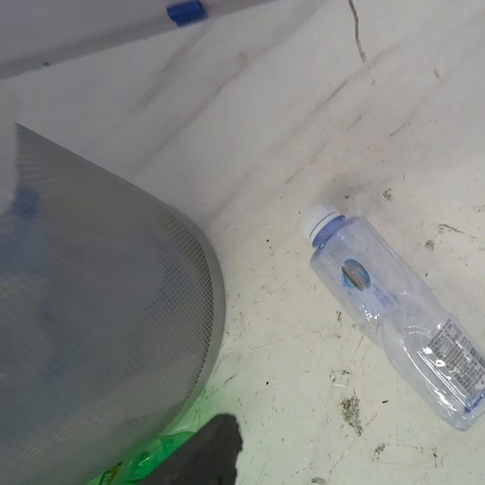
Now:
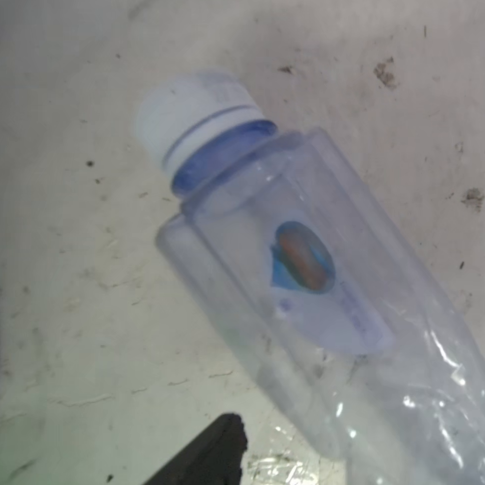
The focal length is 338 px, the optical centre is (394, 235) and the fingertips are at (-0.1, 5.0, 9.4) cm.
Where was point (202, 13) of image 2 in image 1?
[313, 178]
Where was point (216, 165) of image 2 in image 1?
[326, 234]
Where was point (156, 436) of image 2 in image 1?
[288, 362]
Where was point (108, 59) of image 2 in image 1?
[277, 199]
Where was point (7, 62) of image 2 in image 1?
[239, 203]
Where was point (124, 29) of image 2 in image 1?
[283, 187]
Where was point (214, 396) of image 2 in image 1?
[314, 341]
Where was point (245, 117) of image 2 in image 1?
[336, 215]
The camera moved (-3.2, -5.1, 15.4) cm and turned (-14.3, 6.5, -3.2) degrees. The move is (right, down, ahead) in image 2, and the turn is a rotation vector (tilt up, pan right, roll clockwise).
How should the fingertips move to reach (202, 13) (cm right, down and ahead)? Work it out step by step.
Match in image 1: (313, 178)
Lens distortion: small
With the camera's turn undone = (313, 178) rotated by (14.3, -6.5, 3.2) degrees = (269, 75)
Parallax in x = 269 − 202 = 67 px
Pixels from centre = 269 − 394 = -125 px
Depth = (focal length × move right − pixels from centre × move ahead) / parallax = (338 × (-3.2) − (-125) × 15.4) / 67 = (-1081.6 − (-1925)) / 67 = 843.4 / 67 = 12.6 cm
Right of the camera ≈ -7.2 cm
Down from the camera ≈ -7.8 cm
Offset = (right, down, depth) − fingertips = (-7.2, -7.8, 12.6) − (-0.1, 5.0, 9.4) = (-7.1, -12.8, 3.2) cm
Would closing now pinch that exact spot? no
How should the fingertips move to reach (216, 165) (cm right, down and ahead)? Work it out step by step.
Match in image 1: (326, 234)
Lens distortion: small
With the camera's turn undone = (326, 234) rotated by (14.3, -6.5, 3.2) degrees = (284, 141)
Parallax in x = 284 − 216 = 68 px
Pixels from centre = 284 − 394 = -110 px
Depth = (focal length × move right − pixels from centre × move ahead) / parallax = (338 × (-3.2) − (-110) × 15.4) / 68 = (-1081.6 − (-1694)) / 68 = 612.4 / 68 = 9.0 cm
Right of the camera ≈ -4.7 cm
Down from the camera ≈ -1.7 cm
Offset = (right, down, depth) − fingertips = (-4.7, -1.7, 9.0) − (-0.1, 5.0, 9.4) = (-4.6, -6.7, -0.4) cm
Would closing now pinch that exact spot? no
